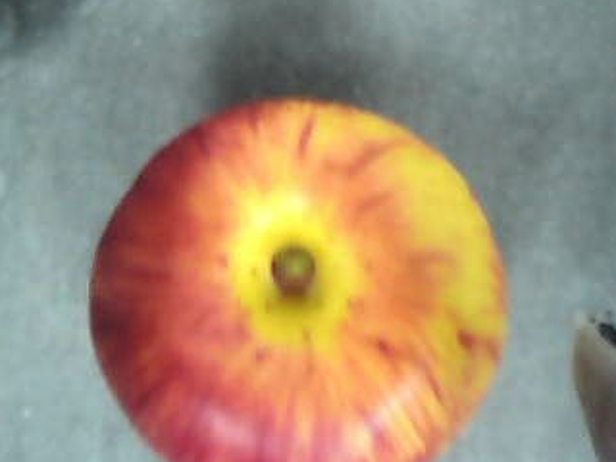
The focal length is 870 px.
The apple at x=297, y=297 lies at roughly 14 centimetres from the camera.
